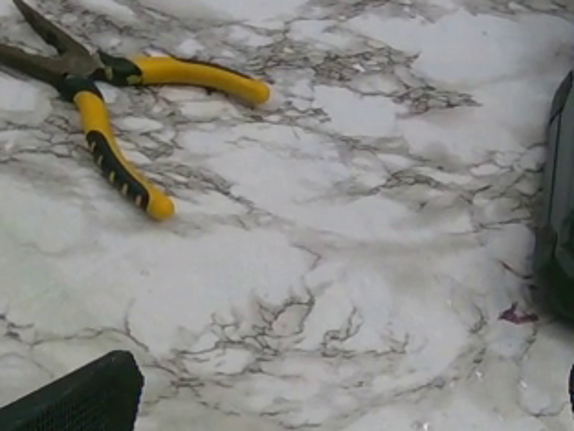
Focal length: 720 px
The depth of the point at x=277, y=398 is 34.4 centimetres.
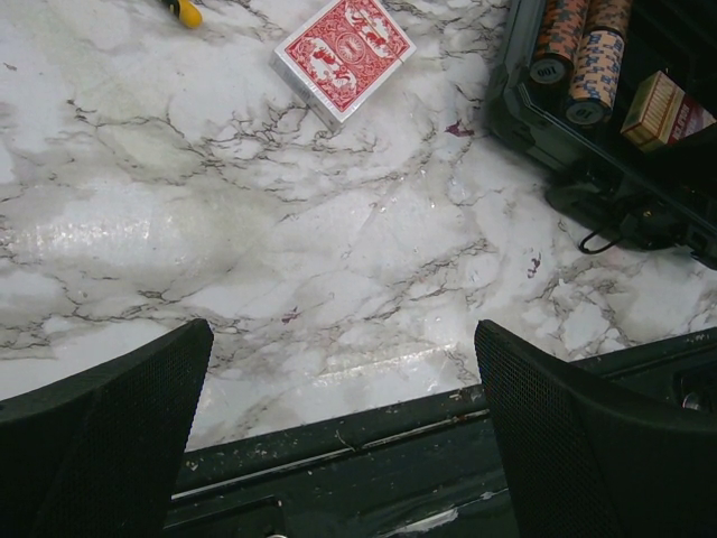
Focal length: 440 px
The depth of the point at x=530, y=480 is 10.5 centimetres.
